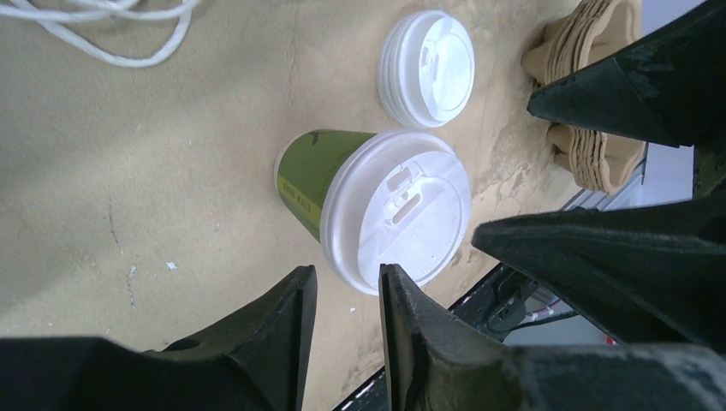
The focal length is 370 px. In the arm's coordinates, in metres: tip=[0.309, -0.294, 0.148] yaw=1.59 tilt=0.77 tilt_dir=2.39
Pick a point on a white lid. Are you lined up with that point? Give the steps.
White lid: at (396, 209)
Spot straight below the gripper: (315, 246)
Error right in the picture ~ 0.034 m
Error up in the picture ~ 0.016 m
Picture right, in the arm's axes = (cos(yaw), sin(yaw)) = (cos(1.59), sin(1.59)) = (-0.019, 1.000)
Picture up, in the arm's axes = (-sin(yaw), cos(yaw)) = (-1.000, -0.019)
Move = error right * picture right + error up * picture up = 0.034 * (-0.019, 1.000) + 0.016 * (-1.000, -0.019) = (-0.017, 0.034) m
Goal = tip + move = (0.309, -0.294) + (-0.017, 0.034) = (0.292, -0.260) m
Length of the move = sqrt((-0.017)**2 + 0.034**2) = 0.038 m
Lined up (within 0.02 m)? 0.038 >= 0.02, so no
